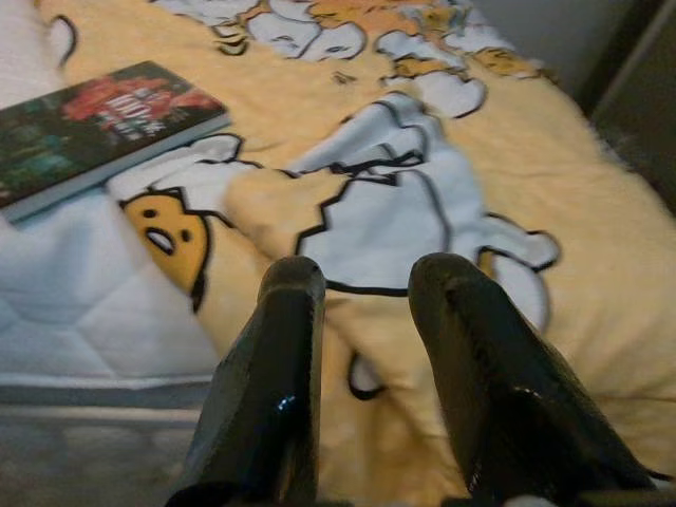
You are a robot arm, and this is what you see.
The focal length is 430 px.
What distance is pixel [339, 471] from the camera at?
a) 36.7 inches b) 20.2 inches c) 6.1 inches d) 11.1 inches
d
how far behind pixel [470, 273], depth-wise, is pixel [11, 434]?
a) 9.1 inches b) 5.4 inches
a
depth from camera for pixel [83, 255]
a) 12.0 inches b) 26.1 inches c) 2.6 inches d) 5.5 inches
a
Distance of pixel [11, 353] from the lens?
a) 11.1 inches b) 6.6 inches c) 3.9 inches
a
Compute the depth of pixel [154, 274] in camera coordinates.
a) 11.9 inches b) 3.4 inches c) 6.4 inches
a
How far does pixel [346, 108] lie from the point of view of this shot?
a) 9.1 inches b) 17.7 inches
b
